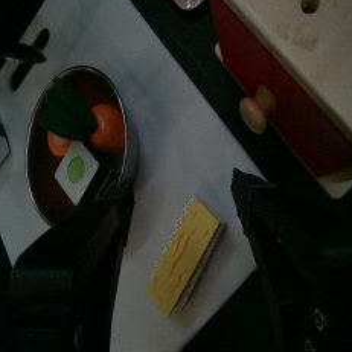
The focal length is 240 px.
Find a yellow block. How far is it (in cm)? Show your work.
Location: (188, 250)
Endpoints: (165, 248), (202, 268)
Apparent size = √((202 - 165)² + (268 - 248)²) = 42 px
Physical size ≈ 3.3 cm
Depth = focal length · physical size / apparent size = 240 · 3.3 / 42 = 18.9 cm
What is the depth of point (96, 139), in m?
0.223
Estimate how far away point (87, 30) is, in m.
0.290
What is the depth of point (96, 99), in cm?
25.0
